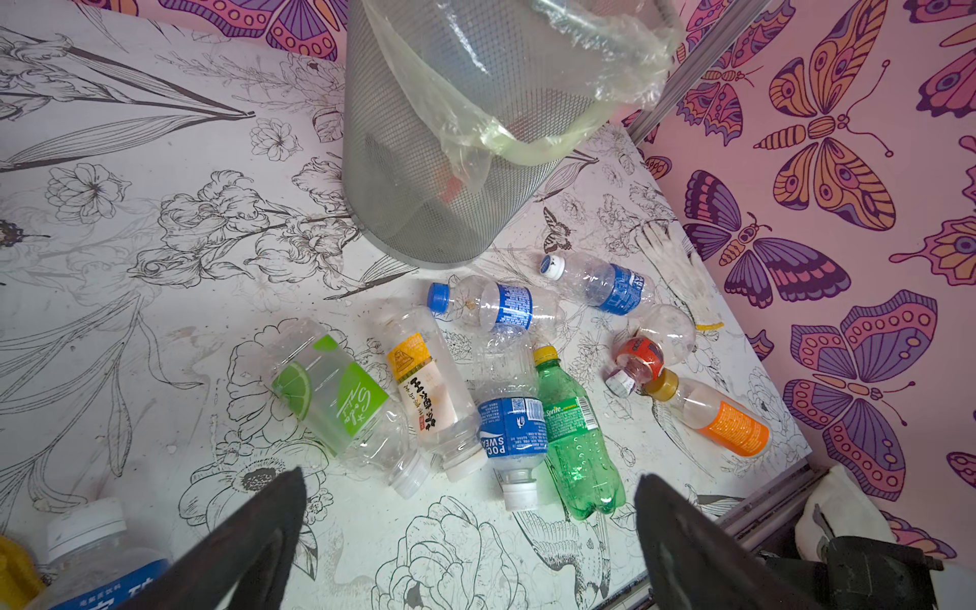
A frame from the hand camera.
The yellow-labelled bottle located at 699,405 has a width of 5.6 cm.
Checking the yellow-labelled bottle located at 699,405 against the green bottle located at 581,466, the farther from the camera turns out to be the yellow-labelled bottle.
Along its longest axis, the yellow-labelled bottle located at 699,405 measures 16.2 cm.
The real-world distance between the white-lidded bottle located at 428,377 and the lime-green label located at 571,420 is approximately 15.1 cm.
